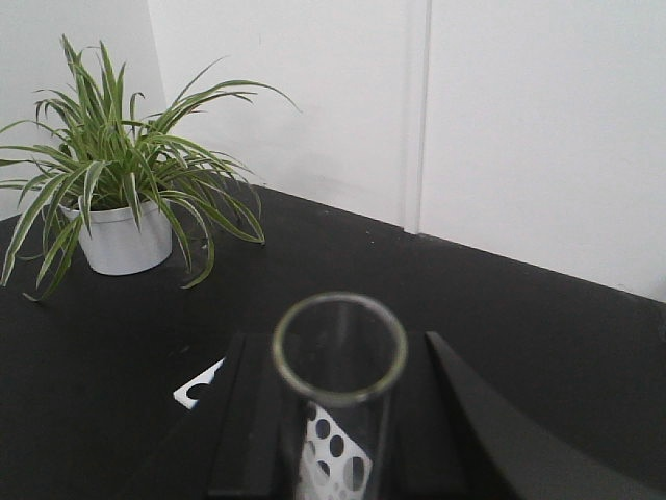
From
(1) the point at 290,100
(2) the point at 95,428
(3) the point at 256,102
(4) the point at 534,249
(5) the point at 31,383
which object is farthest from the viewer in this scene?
(3) the point at 256,102

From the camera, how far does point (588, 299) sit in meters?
0.78

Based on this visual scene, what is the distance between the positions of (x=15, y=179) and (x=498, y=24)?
38.45 inches

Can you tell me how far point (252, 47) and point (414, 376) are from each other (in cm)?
107.4

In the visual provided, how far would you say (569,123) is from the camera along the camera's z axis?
2.471ft

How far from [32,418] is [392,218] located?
0.67 m

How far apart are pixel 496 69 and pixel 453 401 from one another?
2.576ft

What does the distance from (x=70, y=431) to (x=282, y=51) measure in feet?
2.50

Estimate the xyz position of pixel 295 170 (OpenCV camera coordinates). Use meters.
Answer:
(-0.085, -0.139, 1.134)

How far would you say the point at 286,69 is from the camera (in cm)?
103.9

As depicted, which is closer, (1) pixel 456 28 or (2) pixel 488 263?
(1) pixel 456 28

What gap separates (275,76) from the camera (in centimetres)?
106.7

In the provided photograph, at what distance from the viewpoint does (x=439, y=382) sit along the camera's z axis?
10.1 centimetres

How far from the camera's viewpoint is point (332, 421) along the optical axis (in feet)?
0.28

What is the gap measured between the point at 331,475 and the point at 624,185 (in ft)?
2.54

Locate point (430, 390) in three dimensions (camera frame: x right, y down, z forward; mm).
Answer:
(19, 30, 99)

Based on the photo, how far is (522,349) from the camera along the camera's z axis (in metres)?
0.69

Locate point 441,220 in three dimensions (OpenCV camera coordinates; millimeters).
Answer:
(200, -24, 951)

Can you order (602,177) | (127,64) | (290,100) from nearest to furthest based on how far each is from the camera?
(602,177)
(290,100)
(127,64)

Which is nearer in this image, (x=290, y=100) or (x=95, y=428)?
(x=95, y=428)

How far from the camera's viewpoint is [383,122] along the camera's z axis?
94.7cm

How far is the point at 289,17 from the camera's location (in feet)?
3.24

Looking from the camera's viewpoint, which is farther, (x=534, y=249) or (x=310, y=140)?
(x=310, y=140)
